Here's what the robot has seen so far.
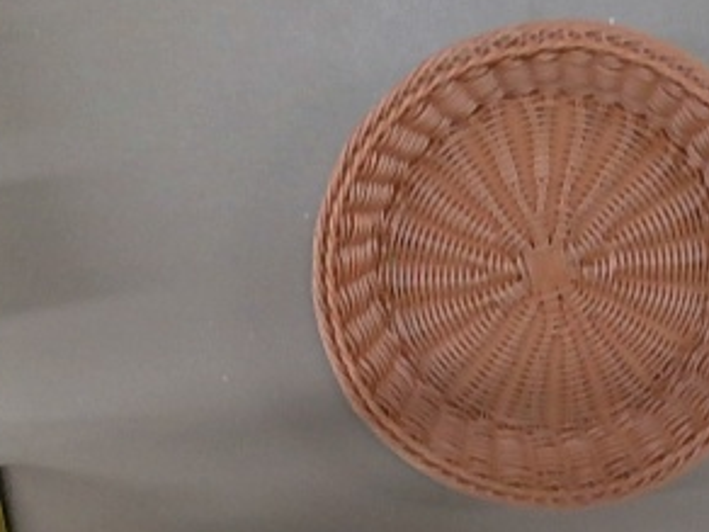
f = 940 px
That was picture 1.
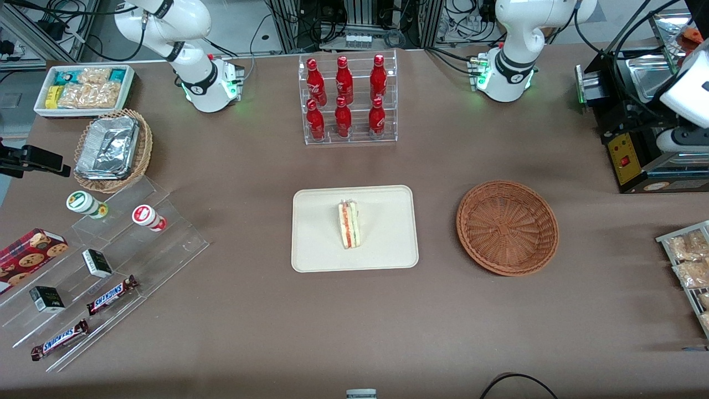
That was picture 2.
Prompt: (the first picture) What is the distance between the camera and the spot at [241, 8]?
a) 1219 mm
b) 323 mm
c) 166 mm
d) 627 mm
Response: d

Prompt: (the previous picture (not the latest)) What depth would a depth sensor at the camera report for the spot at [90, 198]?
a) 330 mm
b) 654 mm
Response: b

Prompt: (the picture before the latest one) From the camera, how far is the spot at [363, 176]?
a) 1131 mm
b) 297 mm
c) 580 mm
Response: c

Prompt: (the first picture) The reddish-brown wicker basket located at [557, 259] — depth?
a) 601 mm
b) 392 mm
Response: a

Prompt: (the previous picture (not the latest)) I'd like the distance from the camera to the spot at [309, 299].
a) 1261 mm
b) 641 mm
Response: b

